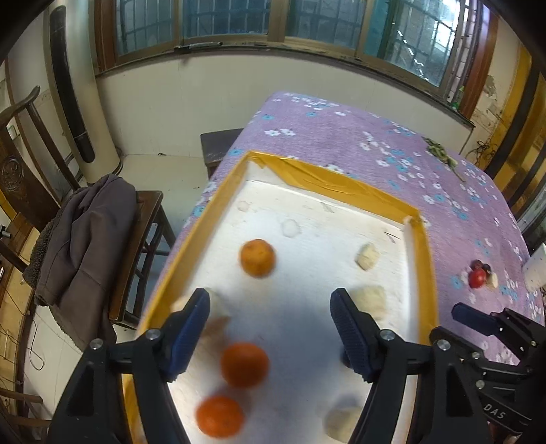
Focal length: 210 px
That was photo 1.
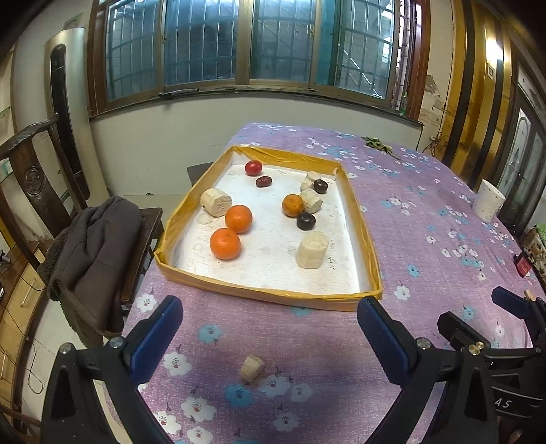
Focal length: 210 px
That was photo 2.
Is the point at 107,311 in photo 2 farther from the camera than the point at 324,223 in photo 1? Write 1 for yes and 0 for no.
1

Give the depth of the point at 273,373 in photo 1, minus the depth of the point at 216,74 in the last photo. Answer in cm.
-114.4

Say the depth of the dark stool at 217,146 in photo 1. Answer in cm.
81.2

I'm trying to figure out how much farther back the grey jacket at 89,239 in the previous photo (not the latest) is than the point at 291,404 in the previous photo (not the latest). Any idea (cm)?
28.0

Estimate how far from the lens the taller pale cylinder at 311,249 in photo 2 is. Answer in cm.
22.0

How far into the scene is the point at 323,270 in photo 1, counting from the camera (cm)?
19.8

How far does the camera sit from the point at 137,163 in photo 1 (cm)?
145.8

